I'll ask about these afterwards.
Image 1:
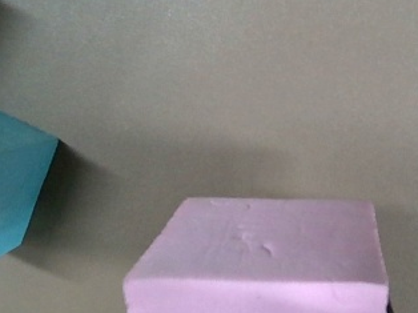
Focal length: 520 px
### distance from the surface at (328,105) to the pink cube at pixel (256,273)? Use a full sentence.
The pink cube at pixel (256,273) lies at a distance from the surface at (328,105) of about 5.0 in.

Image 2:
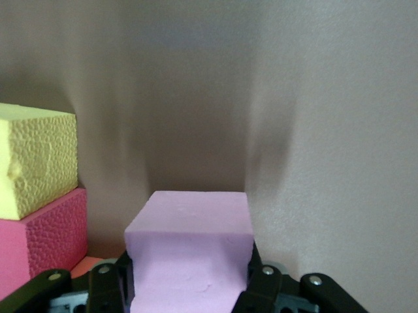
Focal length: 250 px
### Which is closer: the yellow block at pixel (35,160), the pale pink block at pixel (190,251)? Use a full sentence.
Comparing the yellow block at pixel (35,160) and the pale pink block at pixel (190,251), the smaller distance from the camera belongs to the pale pink block.

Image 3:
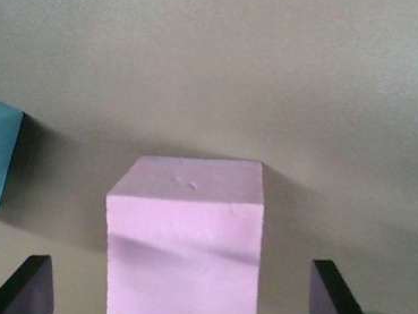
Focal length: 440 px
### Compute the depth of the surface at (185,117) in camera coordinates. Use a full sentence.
The range from the camera to the surface at (185,117) is 8.9 in.

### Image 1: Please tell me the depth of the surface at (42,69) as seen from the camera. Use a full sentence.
The range from the camera to the surface at (42,69) is 10.2 in.

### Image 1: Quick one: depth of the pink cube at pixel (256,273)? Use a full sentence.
Looking through the camera, the pink cube at pixel (256,273) is about 4.8 in away.

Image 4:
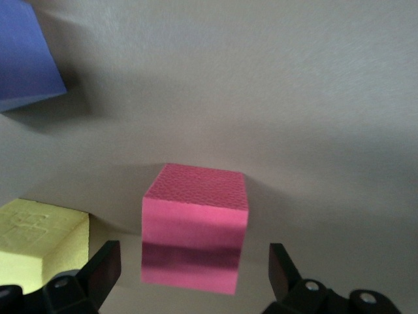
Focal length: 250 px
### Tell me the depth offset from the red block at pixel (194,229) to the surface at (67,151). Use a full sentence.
Seen from the camera, the surface at (67,151) lies further off than the red block at pixel (194,229) by about 2.3 in.

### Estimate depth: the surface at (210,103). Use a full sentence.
From the viewpoint of this photo, the surface at (210,103) is 7.0 in away.

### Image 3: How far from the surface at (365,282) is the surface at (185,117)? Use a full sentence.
Going straight from the surface at (185,117) to the surface at (365,282) covers 5.2 in.

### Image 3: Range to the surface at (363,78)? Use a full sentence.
Seen from the camera, the surface at (363,78) lies at a depth of 8.4 in.

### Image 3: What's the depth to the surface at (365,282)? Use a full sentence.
The surface at (365,282) appears at a camera distance of 9.6 in.

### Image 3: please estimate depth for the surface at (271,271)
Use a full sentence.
Measured from the camera, the surface at (271,271) is 9.7 in away.

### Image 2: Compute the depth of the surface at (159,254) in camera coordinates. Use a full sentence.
The estimated depth of the surface at (159,254) from the camera is 4.8 in.

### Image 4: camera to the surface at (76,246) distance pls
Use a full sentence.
From where the picture was taken, the surface at (76,246) is about 7.7 in away.

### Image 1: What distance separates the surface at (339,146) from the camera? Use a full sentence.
The camera sees the surface at (339,146) at a depth of 9.2 in.

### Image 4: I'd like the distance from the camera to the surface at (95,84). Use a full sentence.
The range from the camera to the surface at (95,84) is 7.0 in.

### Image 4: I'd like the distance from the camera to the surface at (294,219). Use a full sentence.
Along the camera's viewing axis, the surface at (294,219) is 8.0 in out.

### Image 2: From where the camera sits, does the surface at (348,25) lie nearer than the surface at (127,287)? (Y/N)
N

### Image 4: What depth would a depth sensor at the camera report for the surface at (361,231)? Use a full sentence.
Seen from the camera, the surface at (361,231) lies at a depth of 8.0 in.

